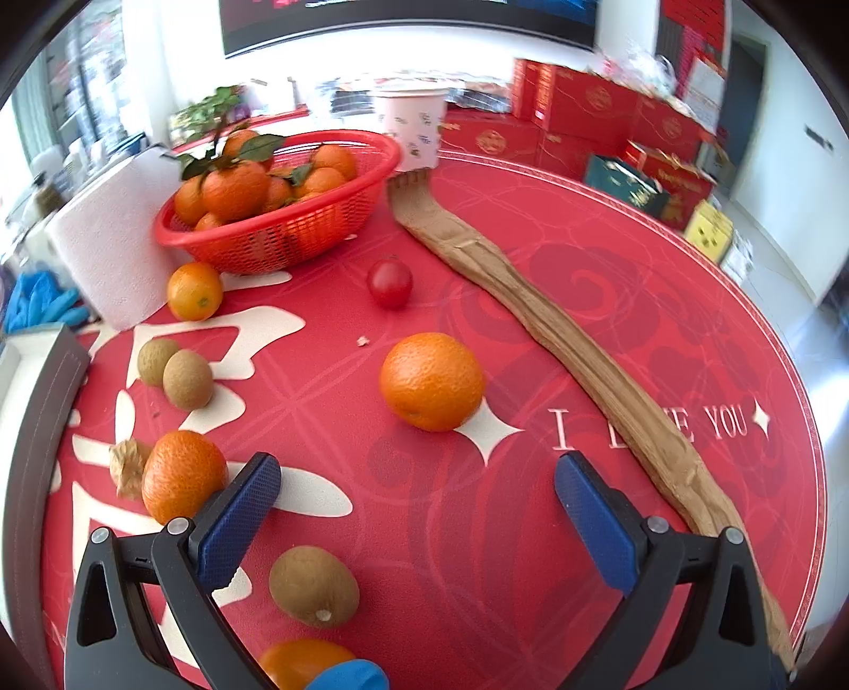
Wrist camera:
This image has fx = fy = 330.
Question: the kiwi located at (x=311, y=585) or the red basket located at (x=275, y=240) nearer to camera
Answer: the kiwi

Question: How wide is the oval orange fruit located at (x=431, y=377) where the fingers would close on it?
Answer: 3.4 cm

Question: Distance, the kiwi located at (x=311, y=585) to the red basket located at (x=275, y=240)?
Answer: 15.0 cm

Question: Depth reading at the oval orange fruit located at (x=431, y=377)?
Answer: 9.9 cm

